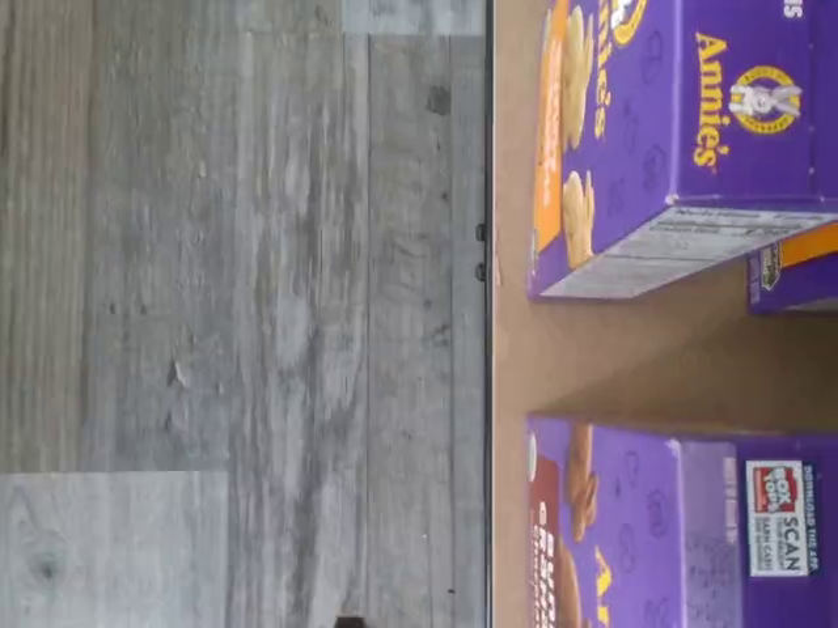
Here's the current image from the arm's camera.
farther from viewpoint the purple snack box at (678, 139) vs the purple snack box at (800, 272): The purple snack box at (800, 272).
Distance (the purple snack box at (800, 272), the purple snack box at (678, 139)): 17.9 centimetres.
